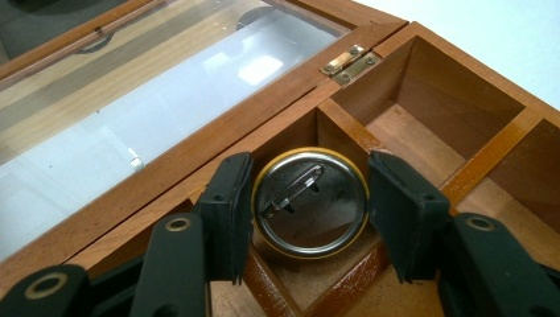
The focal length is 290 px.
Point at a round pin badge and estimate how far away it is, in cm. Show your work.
Position in the image: (308, 201)
Opposite edges: (311, 147), (311, 259)
Size in pixels = 259 − 147 = 112 px
True size ≈ 3.8 cm
Depth = focal length × true size ÷ size in pixels = 290 × 3.8 ÷ 112 = 9.8 cm
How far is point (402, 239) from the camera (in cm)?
7.7
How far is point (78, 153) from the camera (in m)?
0.18
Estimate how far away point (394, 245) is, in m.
0.08
